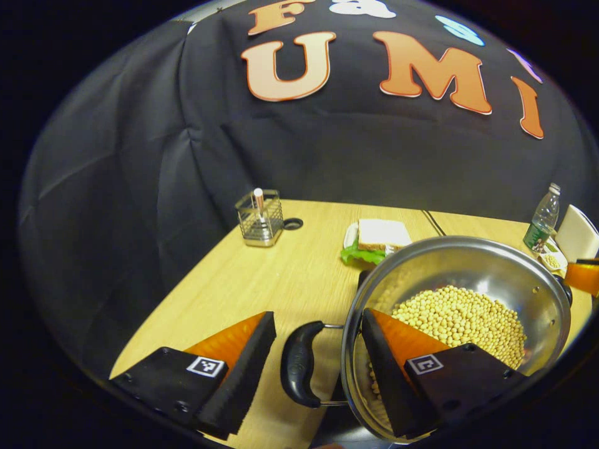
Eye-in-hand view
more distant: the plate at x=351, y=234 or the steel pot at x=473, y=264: the plate
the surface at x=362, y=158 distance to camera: 501 millimetres
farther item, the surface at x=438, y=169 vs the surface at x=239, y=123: the surface at x=239, y=123
